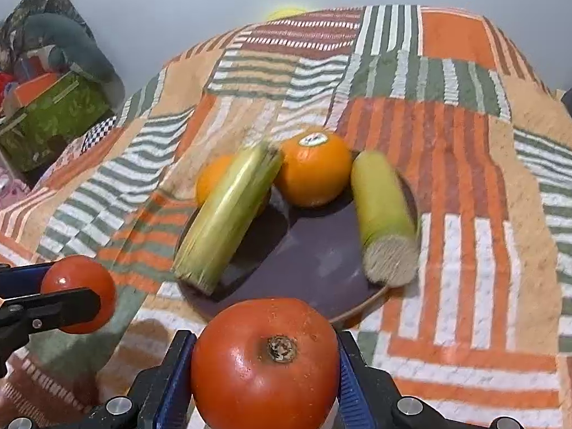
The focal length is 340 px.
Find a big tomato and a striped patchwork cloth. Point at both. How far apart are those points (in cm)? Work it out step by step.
Big tomato: pixel (265, 359), depth: about 9.1 cm
Striped patchwork cloth: pixel (531, 314), depth: about 16.3 cm
Difference in the image plane: about 16.7 cm
Depth difference = 16.3 - 9.1 = 7.2 cm
Distance = sqrt(difference in the image plane^2 + depth difference^2) = sqrt(16.7^2 + 7.2^2) = 18.2 cm
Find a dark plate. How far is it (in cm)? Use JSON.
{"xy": [303, 254], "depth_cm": 24.9}
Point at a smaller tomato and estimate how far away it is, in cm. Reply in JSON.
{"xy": [74, 271], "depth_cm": 16.9}
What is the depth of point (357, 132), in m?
0.332
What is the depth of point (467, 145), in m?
0.292
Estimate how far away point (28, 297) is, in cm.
13.7
